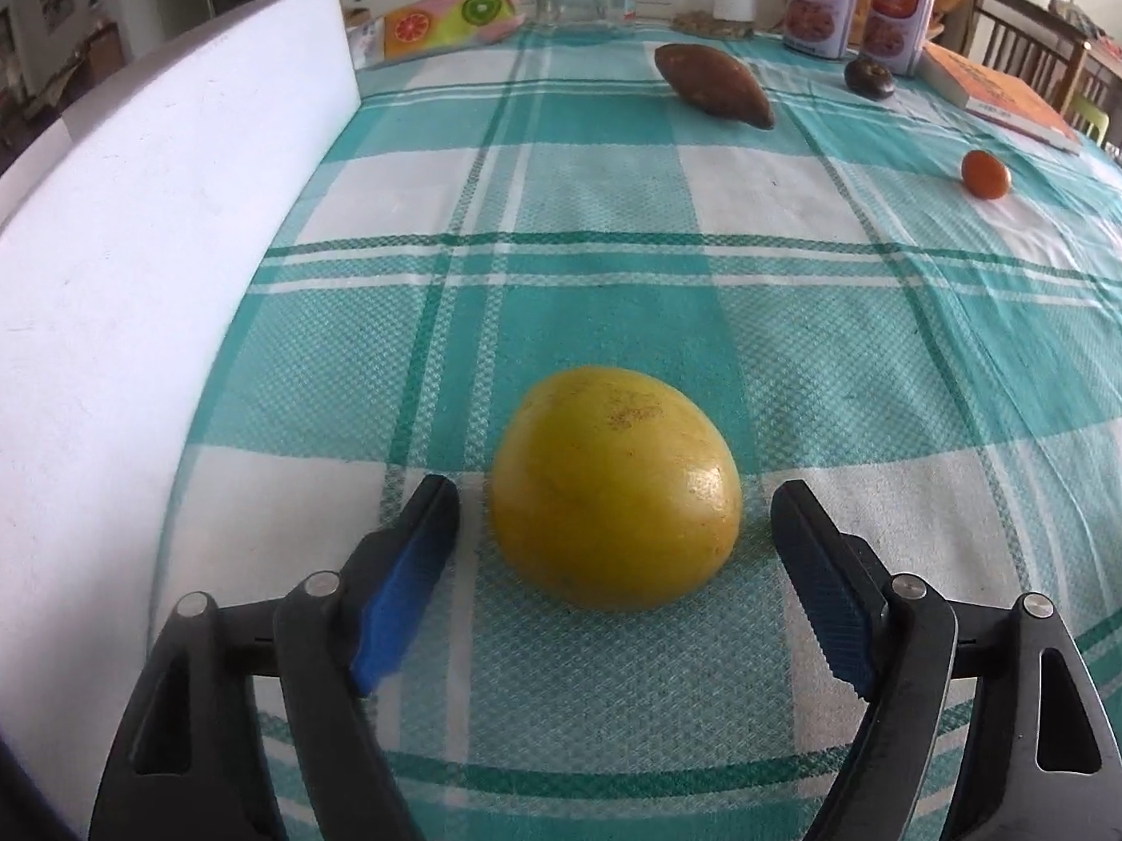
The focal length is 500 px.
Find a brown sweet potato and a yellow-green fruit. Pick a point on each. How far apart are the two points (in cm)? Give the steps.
Brown sweet potato: at (708, 78), depth ≈ 24.3 cm
Yellow-green fruit: at (615, 494), depth ≈ 8.5 cm
Offset in the image plane ≈ 18.7 cm
Depth offset = 24.3 - 8.5 = 15.8 cm
Straight-line distance = √(offset in the image plane² + depth offset²) = √(18.7² + 15.8²) = 24.5 cm
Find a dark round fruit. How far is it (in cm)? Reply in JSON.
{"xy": [868, 78], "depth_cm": 30.3}
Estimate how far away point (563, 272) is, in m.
0.172
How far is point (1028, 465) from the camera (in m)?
0.122
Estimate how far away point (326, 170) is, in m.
0.223
